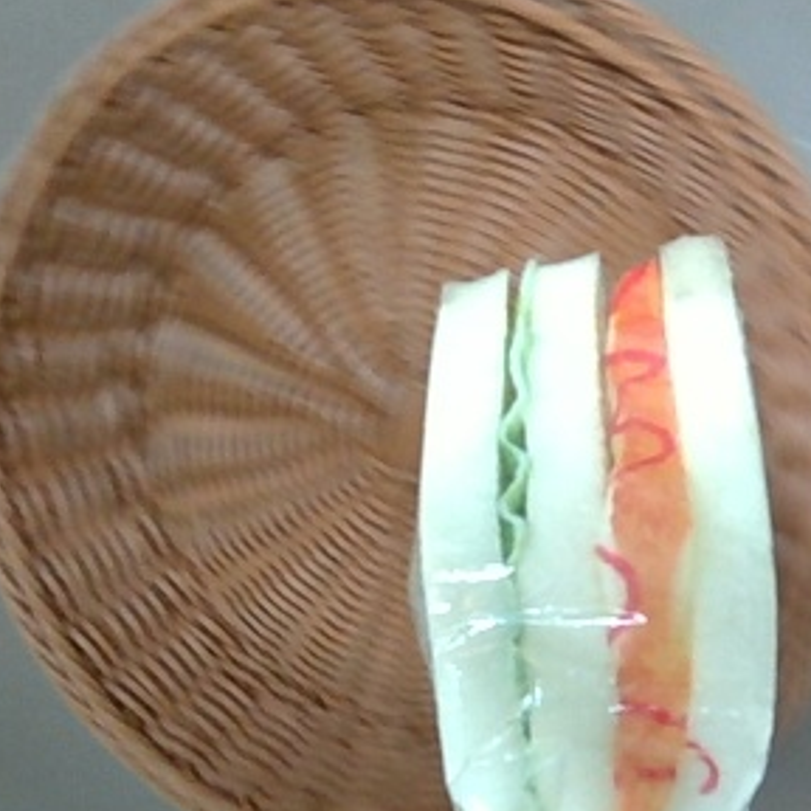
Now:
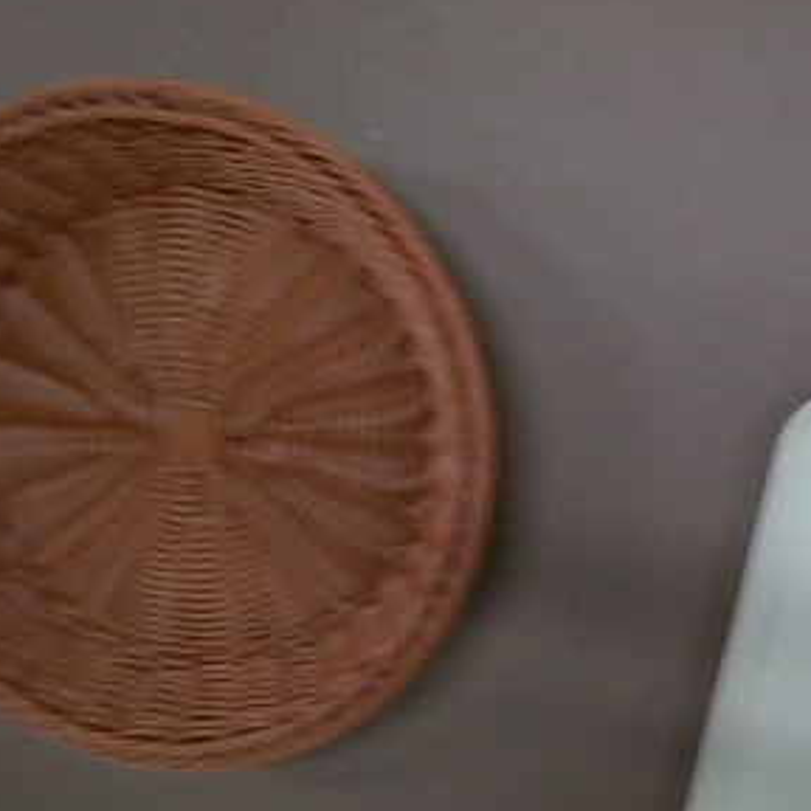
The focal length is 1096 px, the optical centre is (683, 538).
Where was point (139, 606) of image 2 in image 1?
[275, 612]
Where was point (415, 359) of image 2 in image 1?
hidden
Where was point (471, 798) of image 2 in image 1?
out of view
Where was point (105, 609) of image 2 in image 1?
[231, 598]
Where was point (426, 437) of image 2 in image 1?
hidden
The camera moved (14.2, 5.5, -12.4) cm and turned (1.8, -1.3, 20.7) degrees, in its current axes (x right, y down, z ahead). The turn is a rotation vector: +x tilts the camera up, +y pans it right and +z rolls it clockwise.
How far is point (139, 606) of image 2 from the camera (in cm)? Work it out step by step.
In image 1: (275, 612)
Lens distortion: small
Corrected for the turn = (275, 612) rotated by (-1.8, 1.3, -20.7) degrees = (359, 780)
Parallax in x = 359 - 139 = 220 px
Pixels from centre = 359 - 683 = -324 px
Depth = (focal length * move right - pixels from centre * move ahead) / parallax = (1096 * 14.2 - (-324) * (-12.4)) / 220 = (15563.2 - 4017.6) / 220 = 11545.6 / 220 = 52.5 cm
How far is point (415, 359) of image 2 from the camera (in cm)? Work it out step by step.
In image 1: hidden, so can't triangulate
Depth ~ 48.9 cm
